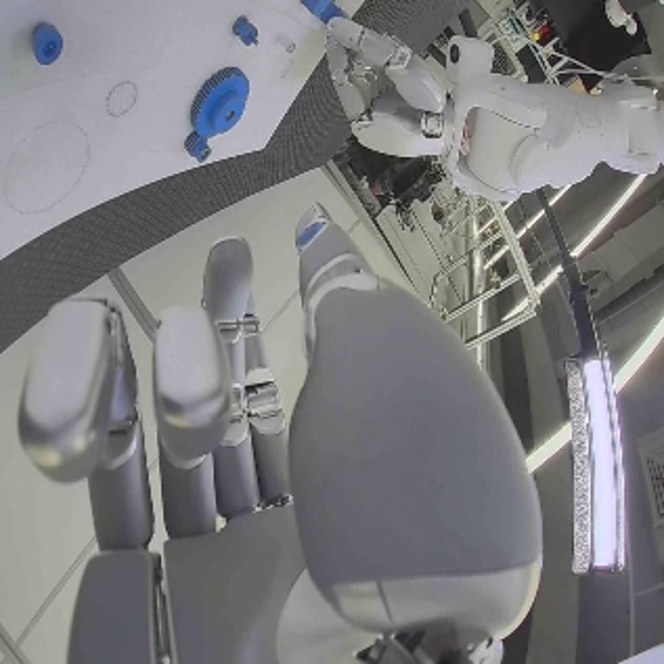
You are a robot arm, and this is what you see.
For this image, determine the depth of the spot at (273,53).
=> About 8.7 in from the camera.
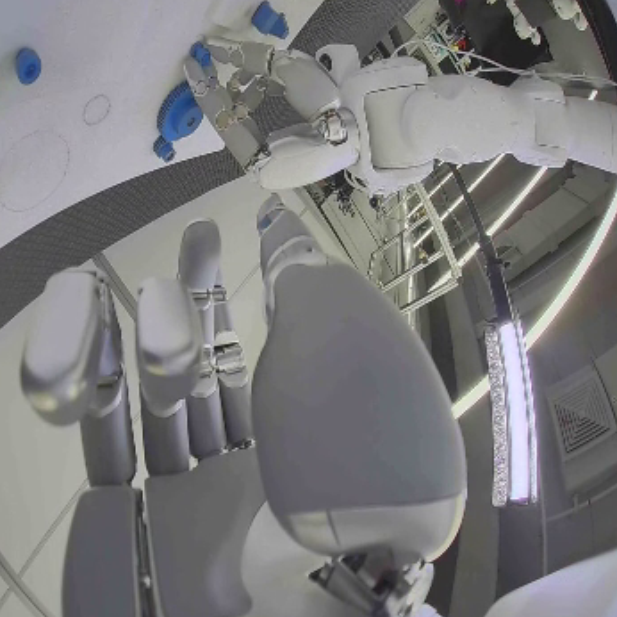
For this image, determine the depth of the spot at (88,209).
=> About 7.0 in from the camera.
